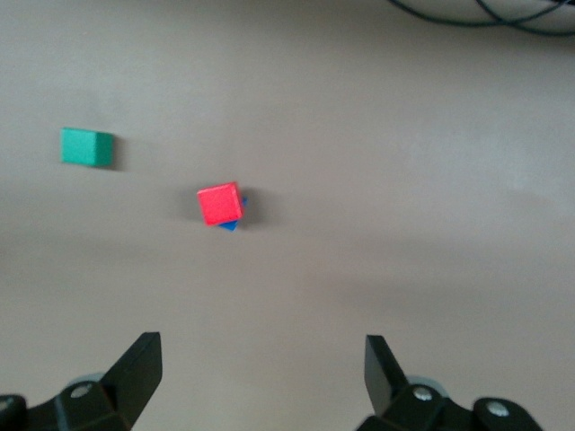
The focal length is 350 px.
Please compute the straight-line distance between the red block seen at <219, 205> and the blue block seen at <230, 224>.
5.0 cm
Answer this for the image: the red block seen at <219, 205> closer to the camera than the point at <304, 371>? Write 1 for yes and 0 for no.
1
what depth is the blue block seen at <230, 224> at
51.9 cm
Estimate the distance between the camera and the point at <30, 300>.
58.5 cm
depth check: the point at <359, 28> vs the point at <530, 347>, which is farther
The point at <530, 347>
